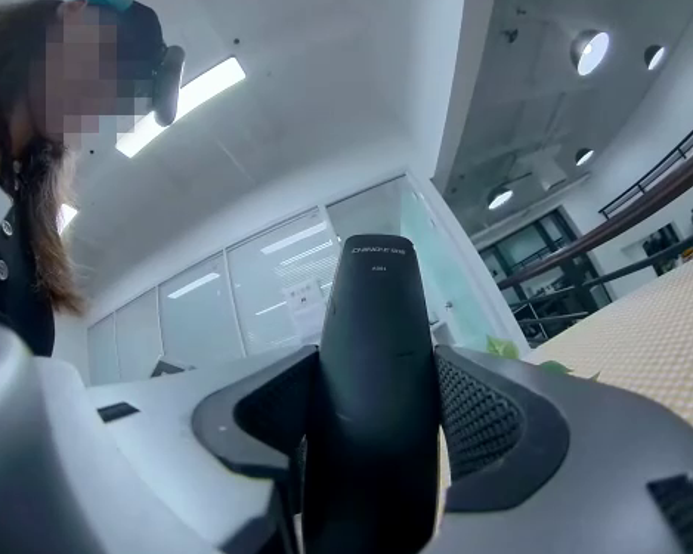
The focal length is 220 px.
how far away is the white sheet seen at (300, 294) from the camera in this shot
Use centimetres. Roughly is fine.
It's about 192 centimetres away.
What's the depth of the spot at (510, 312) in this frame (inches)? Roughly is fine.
The depth is 59 inches.
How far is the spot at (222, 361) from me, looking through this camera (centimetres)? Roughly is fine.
194 centimetres.
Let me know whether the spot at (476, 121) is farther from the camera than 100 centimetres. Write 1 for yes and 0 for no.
1
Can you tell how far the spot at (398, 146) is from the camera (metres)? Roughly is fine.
The depth is 2.02 metres.
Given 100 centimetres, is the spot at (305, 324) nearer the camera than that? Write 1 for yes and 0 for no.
0
